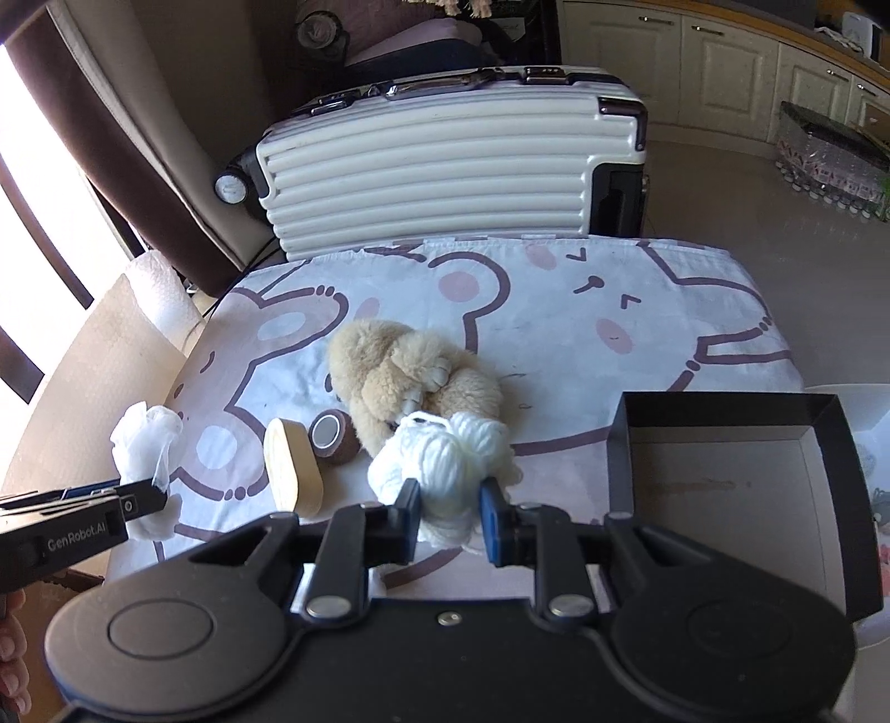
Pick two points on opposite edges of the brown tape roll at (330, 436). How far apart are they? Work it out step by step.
Physical size ≈ 4.7 cm
Edges: (323, 411), (342, 464)
Apparent size = √((342 − 323)² + (464 − 411)²) = 56 px
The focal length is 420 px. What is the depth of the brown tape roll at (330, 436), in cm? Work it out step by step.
Distance = focal length × physical size ÷ apparent size = 420 × 4.7 ÷ 56 = 35.2 cm
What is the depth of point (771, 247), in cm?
67.6
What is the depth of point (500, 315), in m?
0.410
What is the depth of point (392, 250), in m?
0.492
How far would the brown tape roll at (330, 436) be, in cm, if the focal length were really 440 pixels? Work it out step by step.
Distance = focal length × physical size ÷ apparent size = 440 × 4.7 ÷ 56 = 36.9 cm
